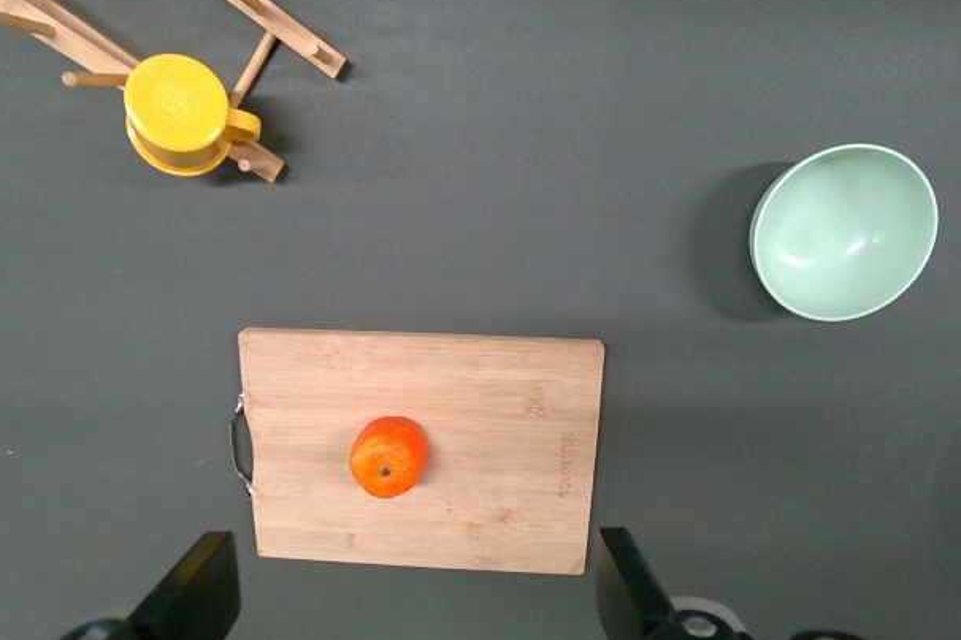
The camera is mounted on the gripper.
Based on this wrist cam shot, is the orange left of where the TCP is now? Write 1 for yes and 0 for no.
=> 1
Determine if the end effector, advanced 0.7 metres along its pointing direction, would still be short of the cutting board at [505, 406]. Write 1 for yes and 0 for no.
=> 0
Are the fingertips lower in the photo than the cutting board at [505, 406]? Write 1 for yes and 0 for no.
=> 1
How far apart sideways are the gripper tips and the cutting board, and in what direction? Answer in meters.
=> right: 0.052 metres
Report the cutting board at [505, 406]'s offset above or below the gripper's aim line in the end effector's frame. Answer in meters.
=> down: 0.036 metres
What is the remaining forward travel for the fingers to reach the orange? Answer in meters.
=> 0.358 metres
